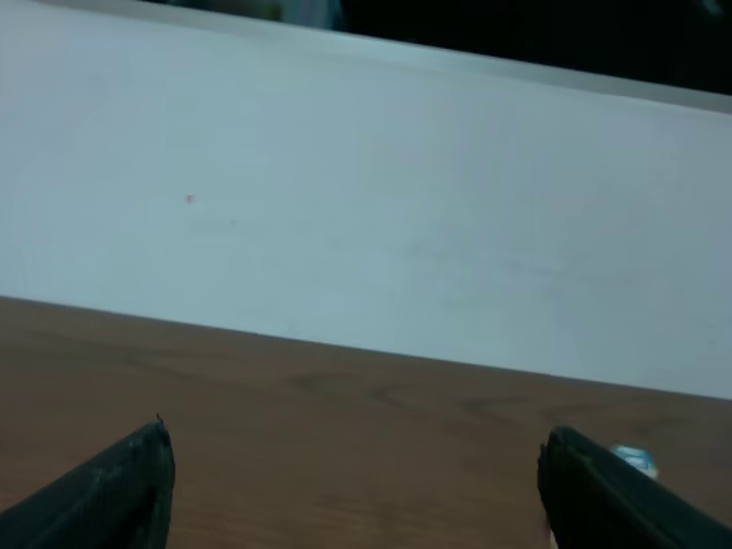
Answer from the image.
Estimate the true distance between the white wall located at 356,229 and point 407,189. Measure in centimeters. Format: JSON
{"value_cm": 7.7}
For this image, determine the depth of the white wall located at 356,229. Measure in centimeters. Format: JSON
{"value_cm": 59.8}
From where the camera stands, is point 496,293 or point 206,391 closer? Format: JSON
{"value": "point 206,391"}
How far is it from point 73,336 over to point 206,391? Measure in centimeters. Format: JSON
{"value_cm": 19.0}
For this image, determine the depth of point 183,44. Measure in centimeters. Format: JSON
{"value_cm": 53.9}
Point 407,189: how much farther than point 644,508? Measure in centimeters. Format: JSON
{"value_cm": 51.9}
